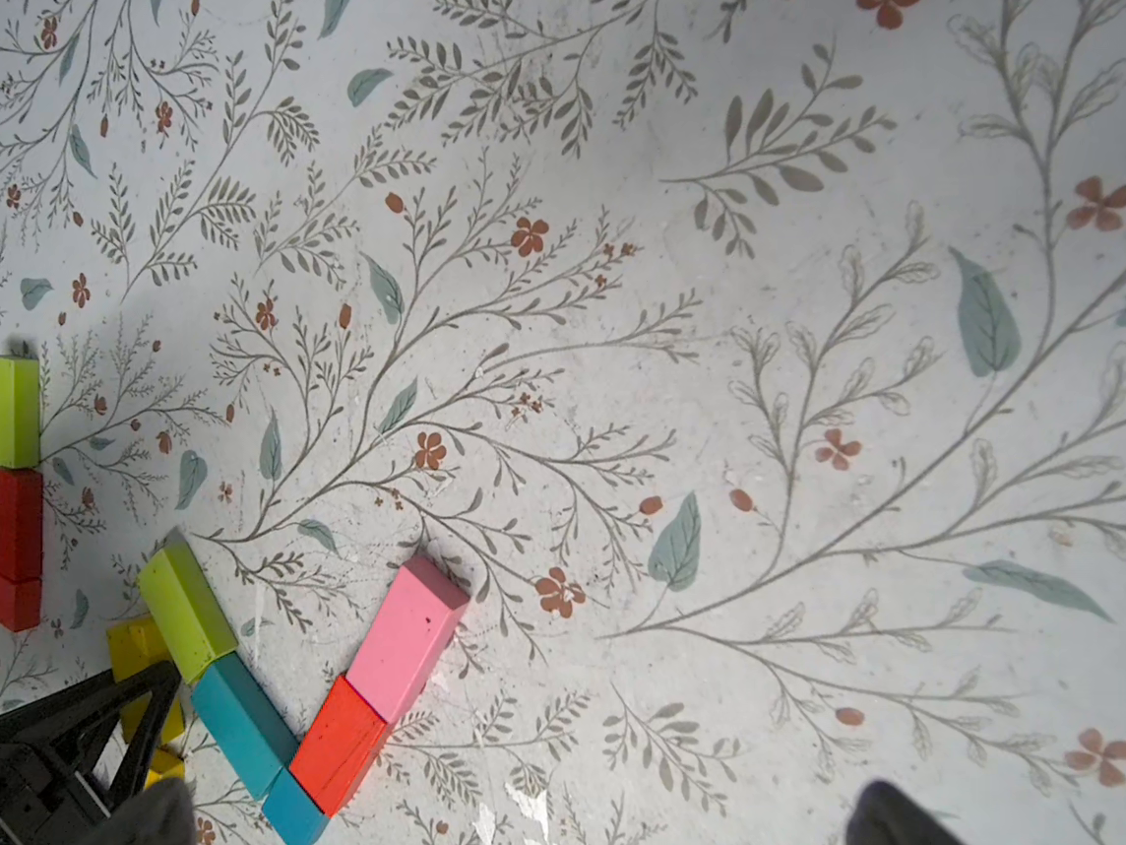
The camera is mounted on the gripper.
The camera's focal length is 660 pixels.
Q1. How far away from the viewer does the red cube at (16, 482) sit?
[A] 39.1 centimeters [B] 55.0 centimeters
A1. A

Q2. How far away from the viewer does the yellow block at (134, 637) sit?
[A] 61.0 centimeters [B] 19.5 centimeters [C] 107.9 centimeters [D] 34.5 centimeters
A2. D

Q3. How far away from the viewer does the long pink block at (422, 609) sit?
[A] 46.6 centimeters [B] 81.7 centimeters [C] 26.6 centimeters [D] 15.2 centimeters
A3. C

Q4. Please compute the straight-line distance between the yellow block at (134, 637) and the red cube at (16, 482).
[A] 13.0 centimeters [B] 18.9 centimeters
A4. A

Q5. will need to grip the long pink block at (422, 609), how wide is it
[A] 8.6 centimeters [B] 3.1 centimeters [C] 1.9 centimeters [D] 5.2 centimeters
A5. B

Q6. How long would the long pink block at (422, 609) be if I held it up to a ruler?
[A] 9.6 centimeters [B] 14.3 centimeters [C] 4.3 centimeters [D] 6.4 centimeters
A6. D

